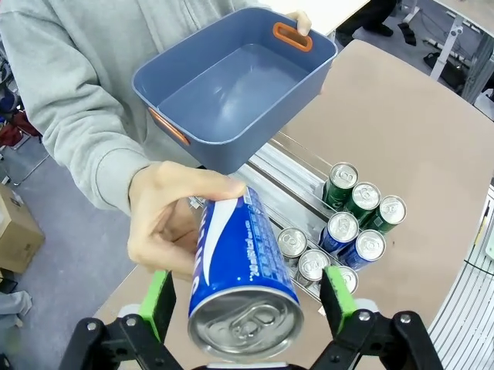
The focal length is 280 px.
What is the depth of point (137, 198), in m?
0.223
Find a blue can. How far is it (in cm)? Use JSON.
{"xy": [340, 231], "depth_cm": 42.8}
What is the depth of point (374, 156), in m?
0.628
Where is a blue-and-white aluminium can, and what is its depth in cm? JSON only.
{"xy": [245, 316], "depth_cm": 10.3}
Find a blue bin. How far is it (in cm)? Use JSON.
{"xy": [224, 89], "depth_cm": 44.8}
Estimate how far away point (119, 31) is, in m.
0.350
